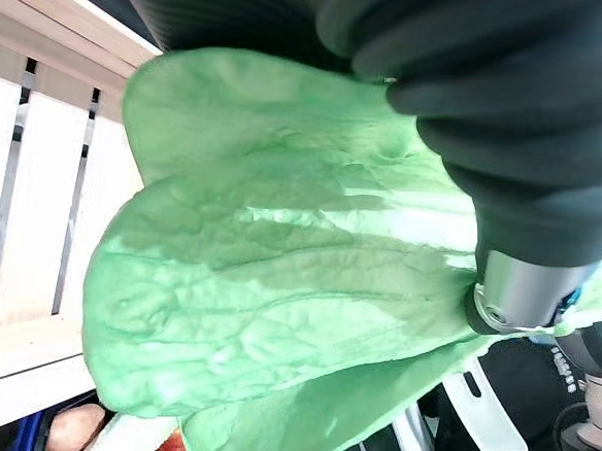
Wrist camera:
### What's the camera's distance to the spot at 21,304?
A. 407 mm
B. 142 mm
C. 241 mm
A. 407 mm

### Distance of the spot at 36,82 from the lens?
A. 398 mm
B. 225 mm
A. 398 mm

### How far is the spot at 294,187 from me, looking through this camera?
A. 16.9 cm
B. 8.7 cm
B. 8.7 cm

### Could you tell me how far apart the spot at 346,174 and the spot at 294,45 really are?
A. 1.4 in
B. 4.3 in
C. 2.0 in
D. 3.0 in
A. 1.4 in

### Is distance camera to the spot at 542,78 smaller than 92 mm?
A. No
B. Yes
B. Yes

